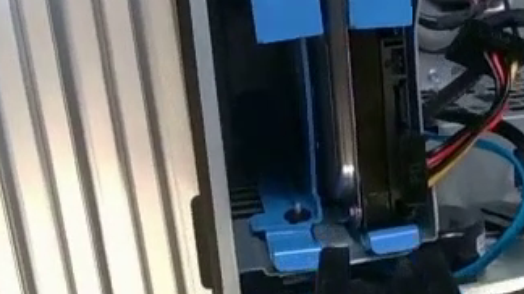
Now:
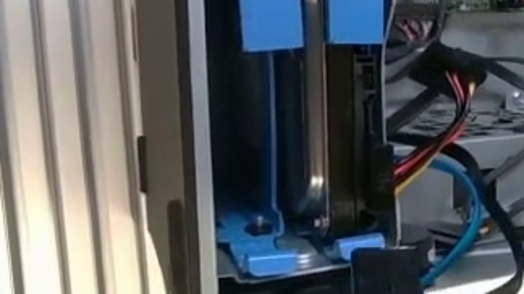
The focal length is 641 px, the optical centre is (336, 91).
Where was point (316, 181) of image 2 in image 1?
[347, 170]
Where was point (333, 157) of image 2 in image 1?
[363, 146]
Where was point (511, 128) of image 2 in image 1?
out of view
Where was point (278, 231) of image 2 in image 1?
[317, 218]
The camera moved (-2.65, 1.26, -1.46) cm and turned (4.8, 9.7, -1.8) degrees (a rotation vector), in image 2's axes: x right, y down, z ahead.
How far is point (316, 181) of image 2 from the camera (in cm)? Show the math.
Same point in image 1: (347, 170)
Lens distortion: small
With the camera's turn undone = (347, 170) rotated by (-4.8, -9.7, 1.8) degrees = (234, 225)
Disparity in x = 234 - 316 = -82 px
Pixels from centre = 234 - 336 = -102 px
Depth = (focal length · move right - pixels from centre · move ahead) / disparity = (641 · (-2.65) - (-102) · (-1.46)) / (-82) = (-1698.65 - 148.92) / (-82) = -1847.57 / (-82) = 22.5 cm
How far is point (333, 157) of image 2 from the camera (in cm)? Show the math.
Same point in image 1: (363, 146)
Lens distortion: small
With the camera's turn undone = (363, 146) rotated by (-4.8, -9.7, 1.8) degrees = (251, 200)
Disparity in x = 251 - 333 = -82 px
Pixels from centre = 251 - 336 = -85 px
Depth = (focal length · move right - pixels from centre · move ahead) / disparity = (641 · (-2.65) - (-85) · (-1.46)) / (-82) = (-1698.65 - 124.1) / (-82) = -1822.75 / (-82) = 22.2 cm
